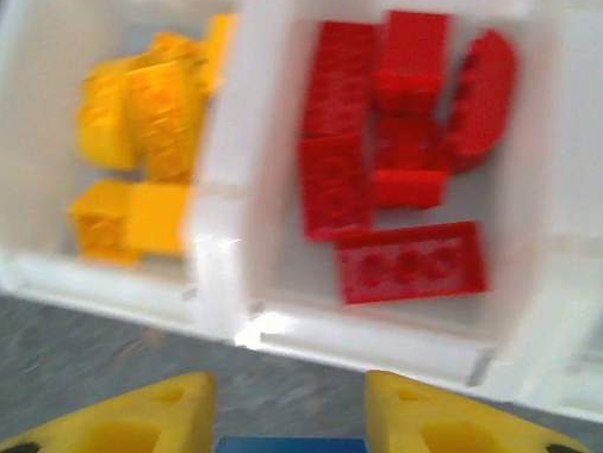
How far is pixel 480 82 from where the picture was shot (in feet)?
0.693

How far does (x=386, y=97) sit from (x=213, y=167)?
0.322ft

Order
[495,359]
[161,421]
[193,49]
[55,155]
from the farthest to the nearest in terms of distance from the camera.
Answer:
[193,49]
[55,155]
[495,359]
[161,421]

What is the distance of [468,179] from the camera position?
0.229 meters

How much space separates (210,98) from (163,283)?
96mm

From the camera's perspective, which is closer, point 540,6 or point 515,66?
point 540,6

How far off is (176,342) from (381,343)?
0.112 metres

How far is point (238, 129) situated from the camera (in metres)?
0.173

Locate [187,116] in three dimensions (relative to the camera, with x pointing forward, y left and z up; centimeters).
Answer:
(22.8, 5.6, 5.5)

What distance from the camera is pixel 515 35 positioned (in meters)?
0.215

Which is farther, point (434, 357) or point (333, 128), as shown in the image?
point (333, 128)

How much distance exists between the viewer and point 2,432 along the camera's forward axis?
0.796ft

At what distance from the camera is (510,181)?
20.0 cm

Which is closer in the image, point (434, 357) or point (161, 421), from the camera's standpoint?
point (161, 421)

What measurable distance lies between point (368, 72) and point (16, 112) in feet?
0.554

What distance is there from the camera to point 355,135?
0.727ft

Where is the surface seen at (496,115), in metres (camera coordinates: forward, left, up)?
(0.208, -0.087, 0.050)

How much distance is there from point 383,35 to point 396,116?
39mm

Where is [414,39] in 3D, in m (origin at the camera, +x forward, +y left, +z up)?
(0.217, -0.053, 0.087)

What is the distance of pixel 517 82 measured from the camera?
0.209 metres

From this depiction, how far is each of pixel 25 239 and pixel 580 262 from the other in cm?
23.7

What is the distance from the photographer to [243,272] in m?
0.178

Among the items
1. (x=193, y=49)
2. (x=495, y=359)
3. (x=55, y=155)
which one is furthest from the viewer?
(x=193, y=49)
